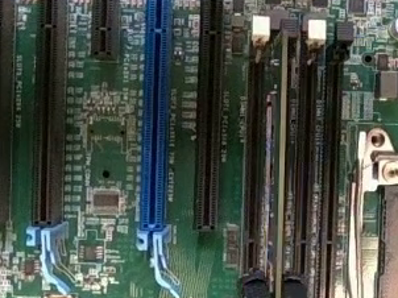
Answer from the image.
As far as I can tell, the spot at (108, 261) is 20.9 cm from the camera.
The spot at (198, 205) sits 19.9 cm from the camera.
The spot at (169, 147) lies at roughly 20.7 cm from the camera.
Looking through the camera, the spot at (377, 225) is about 20.4 cm away.
The spot at (198, 205) and the spot at (365, 266) are 7.2 cm apart.
